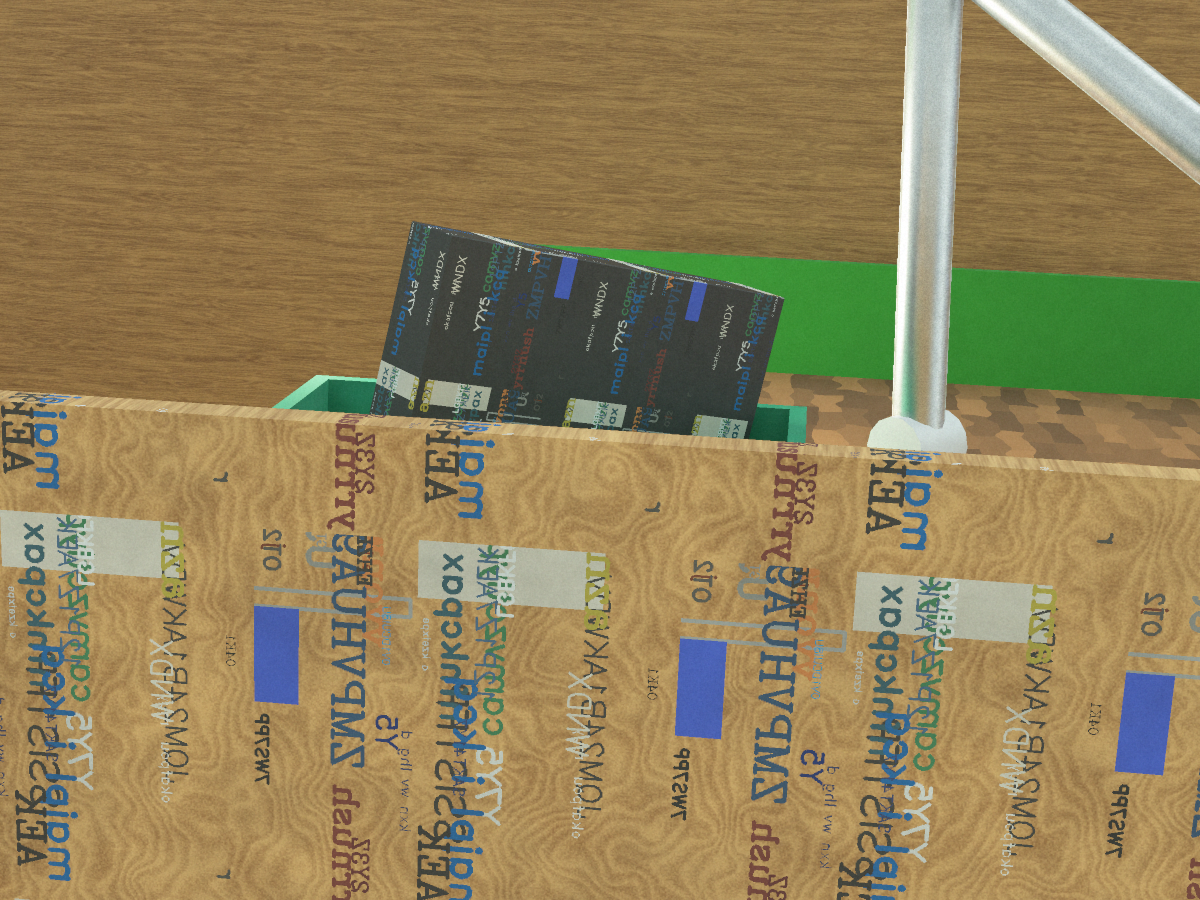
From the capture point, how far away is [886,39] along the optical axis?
4.197m

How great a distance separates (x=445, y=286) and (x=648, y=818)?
535 millimetres

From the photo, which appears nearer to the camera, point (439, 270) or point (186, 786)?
point (186, 786)

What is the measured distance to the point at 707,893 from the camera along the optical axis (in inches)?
31.00

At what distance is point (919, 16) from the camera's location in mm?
1461

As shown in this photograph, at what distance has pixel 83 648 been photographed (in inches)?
31.21

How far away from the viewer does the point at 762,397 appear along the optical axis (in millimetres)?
2566

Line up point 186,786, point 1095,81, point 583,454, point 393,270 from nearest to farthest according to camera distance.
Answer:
1. point 583,454
2. point 186,786
3. point 1095,81
4. point 393,270

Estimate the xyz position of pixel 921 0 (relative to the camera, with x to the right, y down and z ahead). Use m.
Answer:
(0.253, -0.353, 1.458)

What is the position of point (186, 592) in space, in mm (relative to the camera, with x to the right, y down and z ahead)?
(-174, 60, 782)

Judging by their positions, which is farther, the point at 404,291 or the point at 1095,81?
the point at 1095,81

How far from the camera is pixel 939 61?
1462 mm

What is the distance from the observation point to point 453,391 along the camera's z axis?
1258 mm

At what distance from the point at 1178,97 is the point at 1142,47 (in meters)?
2.944

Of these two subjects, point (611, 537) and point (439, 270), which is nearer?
point (611, 537)

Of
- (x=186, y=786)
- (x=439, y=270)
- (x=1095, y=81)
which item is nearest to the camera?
(x=186, y=786)

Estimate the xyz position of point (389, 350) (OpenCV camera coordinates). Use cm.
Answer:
(-14.4, -6.8, 127.2)

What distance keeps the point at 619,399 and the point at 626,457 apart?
1.964ft

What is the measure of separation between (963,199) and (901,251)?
283.7 centimetres

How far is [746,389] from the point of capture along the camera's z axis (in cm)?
141.4

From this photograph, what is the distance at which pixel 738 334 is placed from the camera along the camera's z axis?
1.394 metres

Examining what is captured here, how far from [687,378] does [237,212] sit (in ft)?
10.942

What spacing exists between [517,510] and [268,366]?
3.939 m
